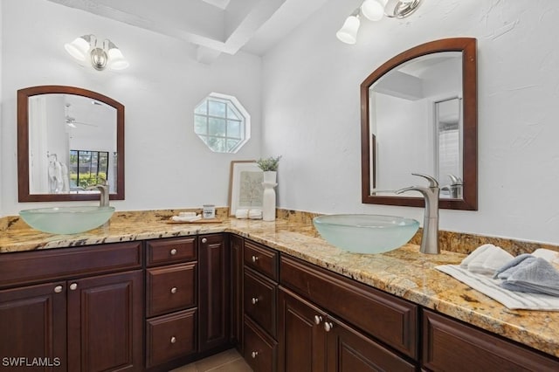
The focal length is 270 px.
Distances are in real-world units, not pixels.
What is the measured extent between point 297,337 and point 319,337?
0.17 m

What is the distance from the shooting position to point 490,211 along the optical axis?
1121 mm

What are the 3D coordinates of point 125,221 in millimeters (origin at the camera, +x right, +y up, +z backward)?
(-1198, -275, -2062)

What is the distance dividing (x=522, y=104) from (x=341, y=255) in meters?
0.93

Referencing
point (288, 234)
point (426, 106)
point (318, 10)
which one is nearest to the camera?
point (426, 106)

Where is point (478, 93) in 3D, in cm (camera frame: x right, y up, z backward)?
(86, 40, -115)

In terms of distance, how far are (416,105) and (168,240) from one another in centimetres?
165

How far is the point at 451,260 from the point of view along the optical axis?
110 cm

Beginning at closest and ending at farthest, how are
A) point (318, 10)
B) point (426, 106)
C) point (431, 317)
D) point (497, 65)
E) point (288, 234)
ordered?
1. point (431, 317)
2. point (497, 65)
3. point (426, 106)
4. point (288, 234)
5. point (318, 10)

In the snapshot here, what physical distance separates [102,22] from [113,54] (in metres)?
0.32

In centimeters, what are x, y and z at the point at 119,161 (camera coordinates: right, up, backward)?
(-124, 19, -205)

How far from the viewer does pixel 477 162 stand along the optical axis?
1.15 meters

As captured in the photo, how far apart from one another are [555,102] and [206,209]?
213 centimetres

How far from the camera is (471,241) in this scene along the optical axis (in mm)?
1169

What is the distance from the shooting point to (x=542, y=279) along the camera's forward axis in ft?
2.31

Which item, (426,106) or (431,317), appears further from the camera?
(426,106)

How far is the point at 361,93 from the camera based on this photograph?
1655 millimetres

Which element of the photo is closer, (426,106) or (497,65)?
(497,65)

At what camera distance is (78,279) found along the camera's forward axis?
4.77ft

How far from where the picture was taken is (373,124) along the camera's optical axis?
1609 mm

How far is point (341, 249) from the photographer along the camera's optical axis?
4.00 ft

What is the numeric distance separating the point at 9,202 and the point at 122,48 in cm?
135
